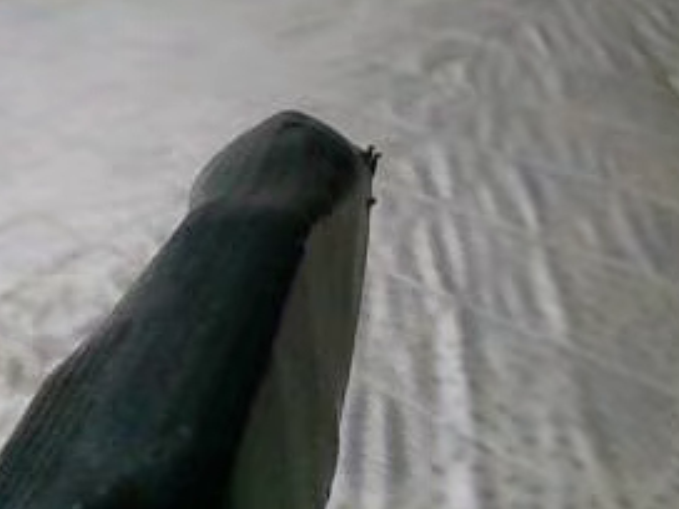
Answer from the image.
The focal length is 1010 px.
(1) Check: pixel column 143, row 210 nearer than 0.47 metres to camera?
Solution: no
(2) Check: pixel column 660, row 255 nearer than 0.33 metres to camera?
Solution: no
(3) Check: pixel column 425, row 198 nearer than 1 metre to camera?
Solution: yes
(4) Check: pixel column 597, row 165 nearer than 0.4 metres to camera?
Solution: no
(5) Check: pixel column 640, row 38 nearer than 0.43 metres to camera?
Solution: no
